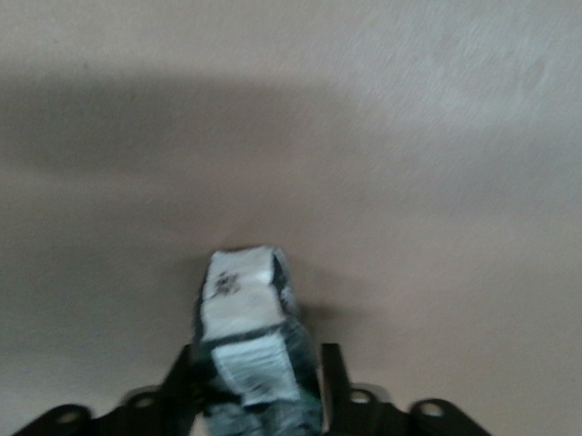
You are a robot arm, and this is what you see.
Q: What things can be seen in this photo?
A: A dark package with white patches, two black gripper fingers and a plain pale surface are in view.
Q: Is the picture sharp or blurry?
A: It is rather blurry and grainy, with soft shadows across the surface.
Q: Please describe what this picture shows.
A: A black gripper is positioned around a dark, shiny-looking package with white label-like patches, over a plain beige-grey surface.
Q: What's the range from the camera to the black snack packet near (249, 330), in inches? Format: JSON
A: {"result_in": 4}
Q: Give me the depth of the point at (117, 381). Use inches. Format: JSON
A: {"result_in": 7}
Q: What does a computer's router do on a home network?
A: It passes data between the devices in the home and the internet.
